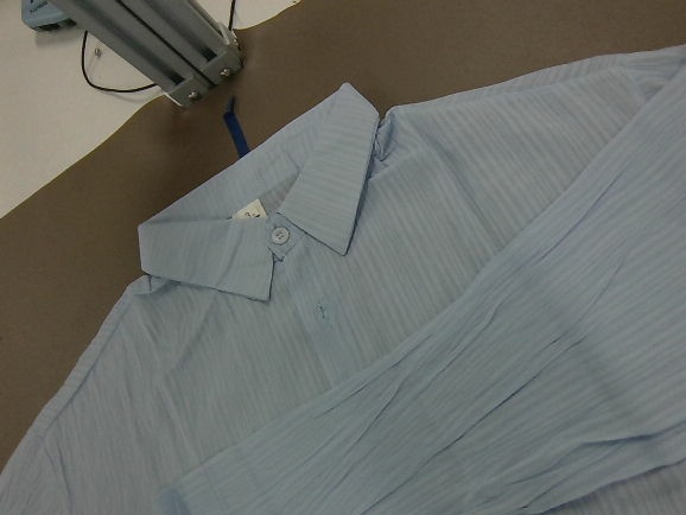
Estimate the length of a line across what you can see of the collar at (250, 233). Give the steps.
Physical size: about 17.4 cm
Edges: (182, 281), (372, 150)
Apparent size = sqrt((372 - 182)^2 + (281 - 150)^2) = 231 px
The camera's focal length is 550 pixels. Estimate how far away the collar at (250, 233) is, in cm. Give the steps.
Depth = focal length * physical size / apparent size = 550 * 17.4 / 231 = 41.4 cm
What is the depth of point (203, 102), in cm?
45.2
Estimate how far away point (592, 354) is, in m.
0.302
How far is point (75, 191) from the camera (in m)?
0.488
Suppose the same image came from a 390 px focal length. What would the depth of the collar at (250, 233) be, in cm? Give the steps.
Depth = focal length * physical size / apparent size = 390 * 17.4 / 231 = 29.4 cm
